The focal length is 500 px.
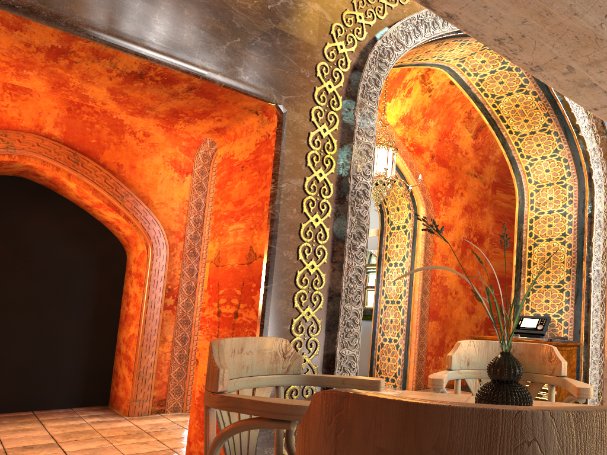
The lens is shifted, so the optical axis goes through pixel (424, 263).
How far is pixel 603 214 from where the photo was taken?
6.67 metres

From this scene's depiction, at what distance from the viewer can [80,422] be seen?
5.31 meters

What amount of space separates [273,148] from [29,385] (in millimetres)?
4534

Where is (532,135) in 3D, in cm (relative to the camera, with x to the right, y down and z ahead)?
(140, -171, 678)

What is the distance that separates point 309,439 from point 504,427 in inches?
13.6

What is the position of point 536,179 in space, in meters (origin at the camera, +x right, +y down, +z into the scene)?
(1.55, -1.19, 7.13)

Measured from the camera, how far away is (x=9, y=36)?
2.79 meters

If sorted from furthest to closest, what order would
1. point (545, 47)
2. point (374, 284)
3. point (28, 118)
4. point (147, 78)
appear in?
point (374, 284) > point (28, 118) > point (147, 78) > point (545, 47)

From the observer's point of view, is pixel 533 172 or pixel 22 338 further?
pixel 533 172

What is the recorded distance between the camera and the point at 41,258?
19.1 ft

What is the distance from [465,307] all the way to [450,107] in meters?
3.69

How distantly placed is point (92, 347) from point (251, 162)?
13.0ft

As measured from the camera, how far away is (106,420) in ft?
17.8

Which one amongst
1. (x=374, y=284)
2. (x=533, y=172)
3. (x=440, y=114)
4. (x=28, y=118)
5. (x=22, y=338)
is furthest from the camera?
(x=374, y=284)

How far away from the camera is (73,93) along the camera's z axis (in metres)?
3.52

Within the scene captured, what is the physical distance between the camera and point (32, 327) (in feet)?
18.8

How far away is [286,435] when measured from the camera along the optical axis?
224 centimetres

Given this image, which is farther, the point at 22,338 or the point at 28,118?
the point at 22,338

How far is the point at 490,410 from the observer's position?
72cm

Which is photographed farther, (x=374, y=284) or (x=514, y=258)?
(x=374, y=284)

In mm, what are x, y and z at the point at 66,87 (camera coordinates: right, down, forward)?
(-2455, -1197, 3428)

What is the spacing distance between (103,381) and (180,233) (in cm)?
206

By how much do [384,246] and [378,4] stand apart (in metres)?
5.64
